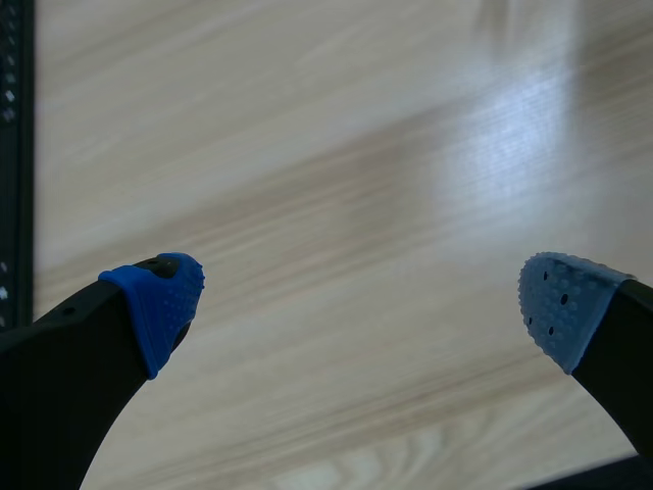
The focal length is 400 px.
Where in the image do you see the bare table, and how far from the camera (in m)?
(357, 153), 0.245 m

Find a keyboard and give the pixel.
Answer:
(11,153)

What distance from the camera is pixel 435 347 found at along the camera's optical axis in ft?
0.669

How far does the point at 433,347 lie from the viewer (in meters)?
0.204

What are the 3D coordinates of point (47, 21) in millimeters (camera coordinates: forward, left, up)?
(351, 249, 205)

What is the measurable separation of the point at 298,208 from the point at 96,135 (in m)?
0.177

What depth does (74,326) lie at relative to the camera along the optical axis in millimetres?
70

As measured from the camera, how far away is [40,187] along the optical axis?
0.974 feet

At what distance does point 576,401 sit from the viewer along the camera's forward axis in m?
0.183

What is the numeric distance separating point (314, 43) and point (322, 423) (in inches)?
9.63

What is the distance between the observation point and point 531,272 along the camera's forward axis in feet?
0.335

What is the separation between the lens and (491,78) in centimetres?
23.9

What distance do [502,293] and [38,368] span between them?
7.67 inches

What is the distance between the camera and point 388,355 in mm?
208

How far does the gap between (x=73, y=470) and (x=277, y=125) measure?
0.756ft

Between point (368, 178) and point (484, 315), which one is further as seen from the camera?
point (368, 178)

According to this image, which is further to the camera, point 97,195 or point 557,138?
point 97,195

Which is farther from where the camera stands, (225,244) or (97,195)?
(97,195)

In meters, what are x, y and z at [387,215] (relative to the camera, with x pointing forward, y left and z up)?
(0.230, -0.033, 0.021)
